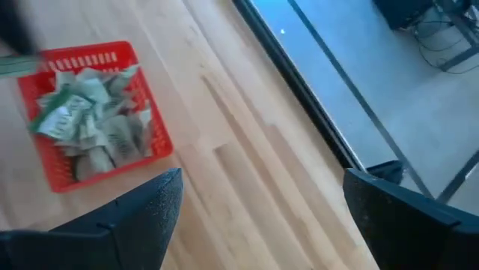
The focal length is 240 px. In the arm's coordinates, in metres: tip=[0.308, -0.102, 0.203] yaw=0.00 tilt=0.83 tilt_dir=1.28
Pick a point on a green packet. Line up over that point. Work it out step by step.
Green packet: pixel (55, 123)
Where the gripper would land: (199, 220)
Gap right in the picture ~ -0.151 m
Gap up in the picture ~ 0.076 m
Picture right, in the arm's axes = (cos(yaw), sin(yaw)) = (cos(0.00), sin(0.00)) = (1.000, 0.000)
Picture up, in the arm's axes = (-sin(yaw), cos(yaw)) = (0.000, 1.000)
Move = gap right * picture right + gap up * picture up = -0.151 * (1.000, 0.000) + 0.076 * (0.000, 1.000) = (-0.151, 0.076) m
Target = tip + move = (0.308, -0.102) + (-0.151, 0.076) = (0.157, -0.026) m
Distance to move = sqrt((-0.151)**2 + 0.076**2) = 0.169 m
Lined up before moving (within 0.02 m)? 0.169 >= 0.02, so no
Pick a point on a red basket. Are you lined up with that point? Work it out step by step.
Red basket: pixel (110, 56)
Where the gripper would land: (199, 220)
Gap right in the picture ~ -0.128 m
Gap up in the picture ~ 0.179 m
Picture right, in the arm's axes = (cos(yaw), sin(yaw)) = (cos(0.00), sin(0.00)) = (1.000, 0.000)
Picture up, in the arm's axes = (-sin(yaw), cos(yaw)) = (0.000, 1.000)
Move = gap right * picture right + gap up * picture up = -0.128 * (1.000, 0.000) + 0.179 * (0.000, 1.000) = (-0.128, 0.179) m
Target = tip + move = (0.308, -0.102) + (-0.128, 0.179) = (0.180, 0.077) m
Distance to move = sqrt((-0.128)**2 + 0.179**2) = 0.220 m
Lined up (within 0.02 m)? 0.220 >= 0.02, so no
